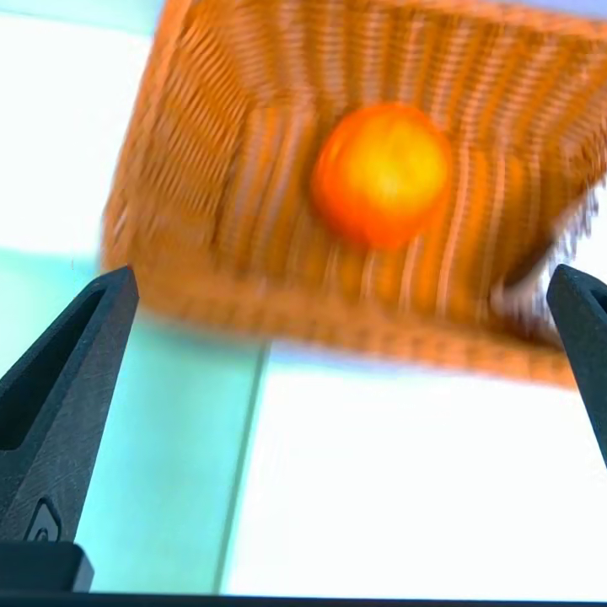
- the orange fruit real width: 3.1 inches
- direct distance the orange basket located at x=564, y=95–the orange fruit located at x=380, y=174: 4.9 inches
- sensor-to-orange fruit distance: 11.3 inches
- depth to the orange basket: 12.4 inches
